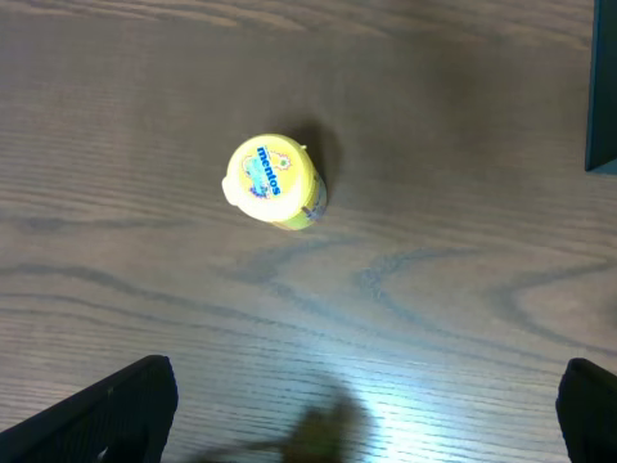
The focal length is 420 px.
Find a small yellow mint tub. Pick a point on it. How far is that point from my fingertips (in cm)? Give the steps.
Where the fingertips would meet: at (359, 380), depth: about 9.5 cm
Small yellow mint tub: at (273, 181), depth: about 26.2 cm
Forward = object depth - fingertip depth = 26.2 - 9.5 = 16.7 cm
Right of the fingertips: about -5.5 cm
Down from the fingertips: about -6.5 cm
Total distance = sqrt(forward^2 + right^2 + down^2) = sqrt(16.7^2 + (-5.5)^2 + (-6.5)^2) = 18.7 cm
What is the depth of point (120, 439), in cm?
7.8
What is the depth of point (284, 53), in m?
0.37
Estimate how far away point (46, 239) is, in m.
0.36
